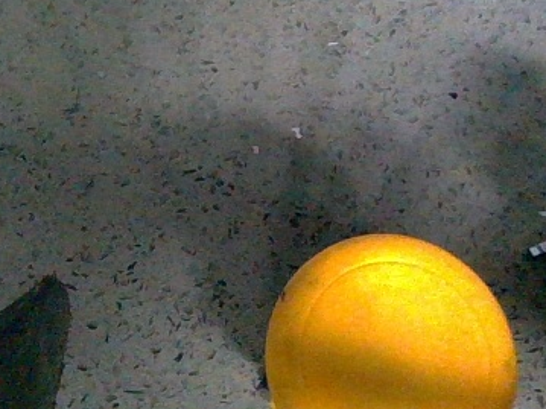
[INFO] fingertips to the yellow cap (mm): 19
